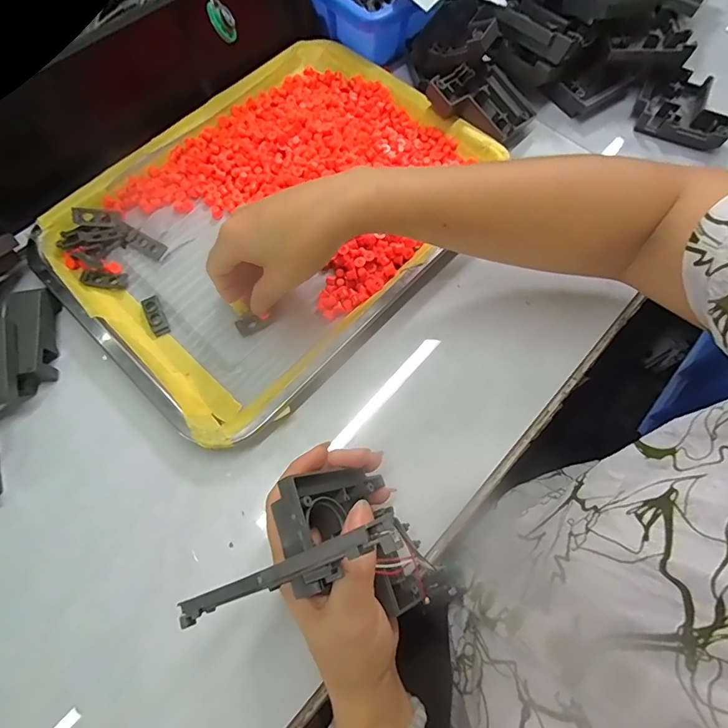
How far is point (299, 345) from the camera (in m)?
0.351
